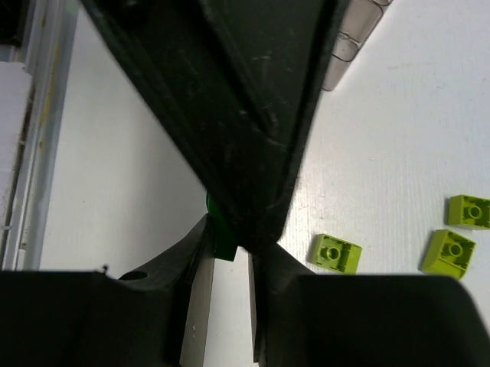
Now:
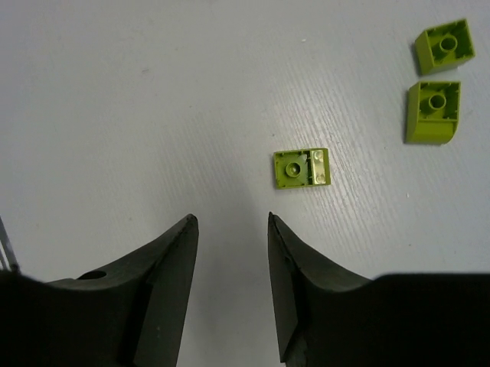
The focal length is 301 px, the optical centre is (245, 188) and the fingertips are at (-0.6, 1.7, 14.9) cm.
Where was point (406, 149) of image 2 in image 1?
[418, 274]
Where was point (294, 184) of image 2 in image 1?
[326, 265]
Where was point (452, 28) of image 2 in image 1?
[479, 202]
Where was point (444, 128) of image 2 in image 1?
[453, 272]
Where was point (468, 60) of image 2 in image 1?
[482, 230]
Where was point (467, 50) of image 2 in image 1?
[485, 222]
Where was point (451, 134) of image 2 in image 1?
[457, 278]
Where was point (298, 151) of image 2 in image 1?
[341, 241]
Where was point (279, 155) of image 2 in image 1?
[325, 237]
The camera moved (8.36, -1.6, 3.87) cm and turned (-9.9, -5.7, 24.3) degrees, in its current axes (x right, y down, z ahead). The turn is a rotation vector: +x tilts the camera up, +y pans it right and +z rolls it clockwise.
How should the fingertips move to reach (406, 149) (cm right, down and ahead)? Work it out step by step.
Same point in image 1: (418, 274)
Lens distortion: small
With the camera's turn undone = (418, 274) rotated by (9.9, 5.7, -24.3) degrees = (468, 137)
Disparity in x = 468 − 406 = 62 px
Pixels from centre = 468 − 245 = 223 px
Depth = (focal length × move right − pixels from centre × move ahead) ÷ disparity = (301 × 8.36 − 223 × 3.87) ÷ 62 = (2516.36 − 863.01) ÷ 62 = 1653.35 ÷ 62 = 26.7 cm
Right of the camera ≈ 14.4 cm
Down from the camera ≈ -3.5 cm
Offset = (right, down, depth) − fingertips = (14.4, -3.5, 26.7) − (-0.6, 1.7, 14.9) = (15.0, -5.2, 11.8) cm
Between the fingers? no
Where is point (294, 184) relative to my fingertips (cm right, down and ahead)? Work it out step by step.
Same point in image 1: (326, 265)
Lens distortion: small
With the camera's turn undone = (326, 265) rotated by (9.9, 5.7, -24.3) degrees = (371, 168)
Disparity in x = 371 − 294 = 77 px
Pixels from centre = 371 − 245 = 126 px
Depth = (focal length × move right − pixels from centre × move ahead) ÷ disparity = (301 × 8.36 − 126 × 3.87) ÷ 77 = (2516.36 − 487.62) ÷ 77 = 2028.74 ÷ 77 = 26.3 cm
Right of the camera = (x − centre x) × depth ÷ focal length = (294 − 245) × 26.3 ÷ 301 = 4.3 cm
Down from the camera = (y − centre y) × depth ÷ focal length = (184 − 188) × 26.3 ÷ 301 = -0.3 cm
Offset = (right, down, depth) − fingertips = (4.3, -0.3, 26.3) − (-0.6, 1.7, 14.9) = (4.9, -2.0, 11.4) cm
Between the fingers? no
